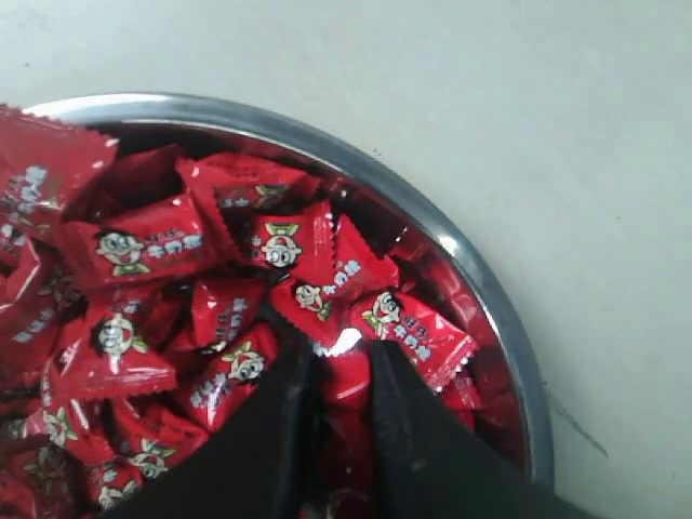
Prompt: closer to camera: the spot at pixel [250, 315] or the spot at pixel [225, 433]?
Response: The spot at pixel [225, 433]

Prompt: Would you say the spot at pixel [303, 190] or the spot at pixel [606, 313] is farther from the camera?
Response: The spot at pixel [606, 313]

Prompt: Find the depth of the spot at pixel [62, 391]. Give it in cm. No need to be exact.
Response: 16 centimetres

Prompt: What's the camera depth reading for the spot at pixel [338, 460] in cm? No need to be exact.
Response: 9 centimetres

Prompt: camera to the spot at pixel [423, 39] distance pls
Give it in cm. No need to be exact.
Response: 18 centimetres

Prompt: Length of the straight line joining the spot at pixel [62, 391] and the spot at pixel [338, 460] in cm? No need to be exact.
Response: 10 centimetres

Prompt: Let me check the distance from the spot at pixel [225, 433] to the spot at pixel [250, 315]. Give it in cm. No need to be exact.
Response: 10 centimetres

